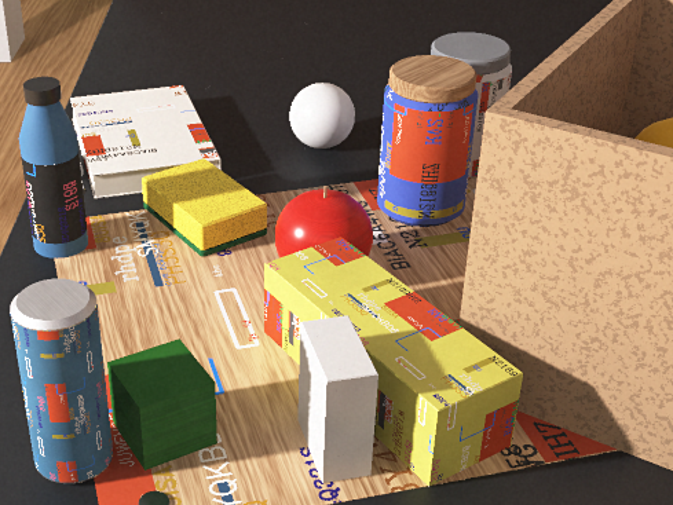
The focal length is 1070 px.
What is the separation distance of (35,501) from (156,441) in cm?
8.8

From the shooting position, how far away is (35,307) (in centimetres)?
63.4

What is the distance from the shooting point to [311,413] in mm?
712

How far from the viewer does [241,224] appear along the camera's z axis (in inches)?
37.16

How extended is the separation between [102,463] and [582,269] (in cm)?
33.6

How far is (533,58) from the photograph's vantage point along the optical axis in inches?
52.64

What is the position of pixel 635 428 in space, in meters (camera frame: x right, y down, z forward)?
(0.198, 0.118, 0.735)

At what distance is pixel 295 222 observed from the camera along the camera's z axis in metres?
0.867

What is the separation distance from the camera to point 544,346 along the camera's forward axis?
0.742 meters

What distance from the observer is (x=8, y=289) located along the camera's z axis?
2.893ft

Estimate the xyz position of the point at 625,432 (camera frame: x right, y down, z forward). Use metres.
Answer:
(0.193, 0.121, 0.740)

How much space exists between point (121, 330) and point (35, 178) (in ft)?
0.513

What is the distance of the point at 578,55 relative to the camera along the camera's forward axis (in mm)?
781

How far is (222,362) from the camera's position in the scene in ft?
2.659

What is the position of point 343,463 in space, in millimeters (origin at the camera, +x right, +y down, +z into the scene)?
(4, 138, 702)

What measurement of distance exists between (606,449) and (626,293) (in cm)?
12.3
